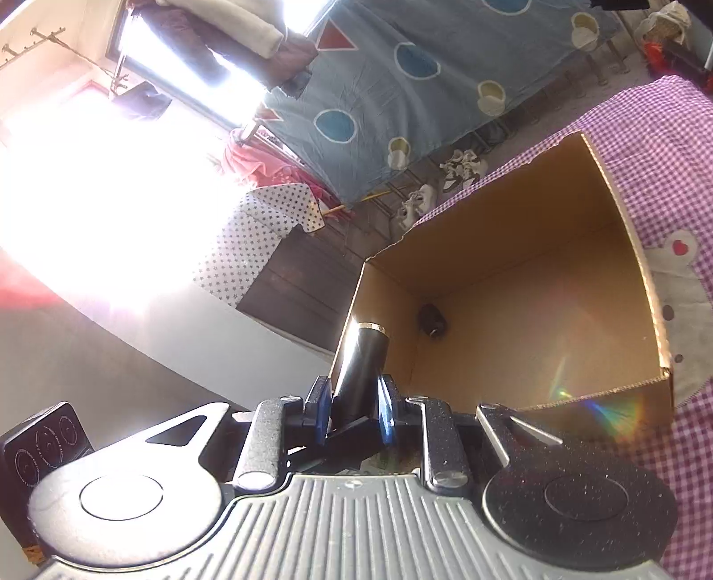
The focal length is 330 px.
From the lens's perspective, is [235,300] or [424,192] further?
[424,192]

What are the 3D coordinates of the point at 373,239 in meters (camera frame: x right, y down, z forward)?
(0.107, -0.369, 1.847)

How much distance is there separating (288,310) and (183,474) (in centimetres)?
120.9

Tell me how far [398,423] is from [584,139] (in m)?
0.259

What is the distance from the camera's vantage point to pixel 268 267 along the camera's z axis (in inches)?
48.12

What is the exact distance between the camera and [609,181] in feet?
0.562

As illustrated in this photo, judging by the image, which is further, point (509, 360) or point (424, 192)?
point (424, 192)

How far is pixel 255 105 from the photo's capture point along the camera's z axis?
151.8cm

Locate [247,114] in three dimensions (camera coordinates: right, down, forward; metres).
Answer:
(-0.628, -1.110, 1.647)

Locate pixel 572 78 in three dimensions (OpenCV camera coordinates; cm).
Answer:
(94.2, -97.6, 95.1)

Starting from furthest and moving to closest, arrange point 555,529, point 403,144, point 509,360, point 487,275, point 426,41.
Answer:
point 403,144, point 426,41, point 487,275, point 509,360, point 555,529

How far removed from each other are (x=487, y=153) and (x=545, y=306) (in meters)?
1.401

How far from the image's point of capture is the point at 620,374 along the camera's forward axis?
19.2 centimetres

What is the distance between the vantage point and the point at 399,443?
0.089 m

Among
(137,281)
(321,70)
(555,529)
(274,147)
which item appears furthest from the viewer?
(274,147)

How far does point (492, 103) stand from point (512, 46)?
0.298 m

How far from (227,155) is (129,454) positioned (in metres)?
2.025

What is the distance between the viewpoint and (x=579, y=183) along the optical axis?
0.752 ft

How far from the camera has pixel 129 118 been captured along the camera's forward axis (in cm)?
115.9

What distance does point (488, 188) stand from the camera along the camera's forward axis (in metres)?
0.277

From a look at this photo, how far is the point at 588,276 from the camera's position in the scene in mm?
260

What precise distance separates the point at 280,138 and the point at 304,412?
5.979 feet

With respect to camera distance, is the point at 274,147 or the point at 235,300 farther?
the point at 274,147
